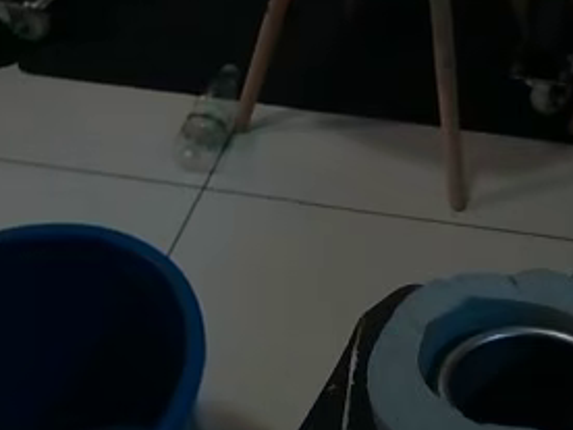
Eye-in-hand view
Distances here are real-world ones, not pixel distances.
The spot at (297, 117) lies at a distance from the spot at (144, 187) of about 25.1 cm.
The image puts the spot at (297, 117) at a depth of 130.2 cm.
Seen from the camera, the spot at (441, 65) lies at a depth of 106.0 cm.
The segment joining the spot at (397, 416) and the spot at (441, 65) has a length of 103.6 cm.
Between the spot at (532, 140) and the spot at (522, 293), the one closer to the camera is the spot at (522, 293).
